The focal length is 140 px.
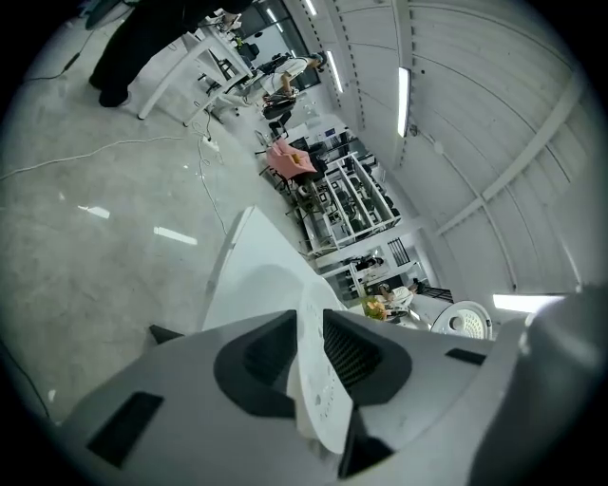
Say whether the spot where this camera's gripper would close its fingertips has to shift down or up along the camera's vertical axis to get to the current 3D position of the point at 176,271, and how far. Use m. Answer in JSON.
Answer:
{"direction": "down", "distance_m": 0.102}

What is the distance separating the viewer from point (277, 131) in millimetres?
2857

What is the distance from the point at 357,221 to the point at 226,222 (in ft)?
7.67

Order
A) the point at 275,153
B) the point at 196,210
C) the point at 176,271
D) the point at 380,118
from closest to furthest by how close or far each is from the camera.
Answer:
1. the point at 176,271
2. the point at 196,210
3. the point at 275,153
4. the point at 380,118

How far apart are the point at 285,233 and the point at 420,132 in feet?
9.50

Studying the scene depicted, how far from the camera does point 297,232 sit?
275.5cm

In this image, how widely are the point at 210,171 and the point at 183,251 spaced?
0.82 meters

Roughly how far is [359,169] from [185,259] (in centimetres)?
354.9

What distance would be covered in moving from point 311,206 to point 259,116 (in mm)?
3554

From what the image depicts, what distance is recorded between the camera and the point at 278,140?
2099 mm

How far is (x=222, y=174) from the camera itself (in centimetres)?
124.1

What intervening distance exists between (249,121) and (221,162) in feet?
7.58

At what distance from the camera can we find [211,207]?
98.5 cm

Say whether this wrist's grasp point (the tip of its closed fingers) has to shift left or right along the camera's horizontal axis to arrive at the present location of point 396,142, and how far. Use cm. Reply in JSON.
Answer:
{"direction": "right", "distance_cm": 183.4}

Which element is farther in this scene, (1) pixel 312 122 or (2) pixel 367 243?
(1) pixel 312 122

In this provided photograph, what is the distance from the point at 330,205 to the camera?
3282 millimetres

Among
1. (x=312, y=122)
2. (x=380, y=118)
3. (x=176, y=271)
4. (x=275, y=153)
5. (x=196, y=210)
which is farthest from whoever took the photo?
(x=312, y=122)

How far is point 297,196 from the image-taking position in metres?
2.81

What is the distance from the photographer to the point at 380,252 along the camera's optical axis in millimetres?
6982

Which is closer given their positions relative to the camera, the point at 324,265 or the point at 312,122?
the point at 324,265

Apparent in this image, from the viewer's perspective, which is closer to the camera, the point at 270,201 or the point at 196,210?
the point at 196,210

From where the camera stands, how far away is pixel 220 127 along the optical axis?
1.44m

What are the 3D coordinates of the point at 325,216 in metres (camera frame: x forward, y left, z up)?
(2.832, -0.366, 0.493)

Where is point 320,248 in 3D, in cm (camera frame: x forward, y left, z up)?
(278.7, -26.5, -13.1)

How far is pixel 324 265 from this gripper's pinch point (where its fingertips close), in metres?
3.07

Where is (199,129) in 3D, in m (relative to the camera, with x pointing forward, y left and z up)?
(1.045, 1.100, 1.155)

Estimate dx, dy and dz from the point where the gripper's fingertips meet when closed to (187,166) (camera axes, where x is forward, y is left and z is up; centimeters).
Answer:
(72.2, 91.4, 62.4)
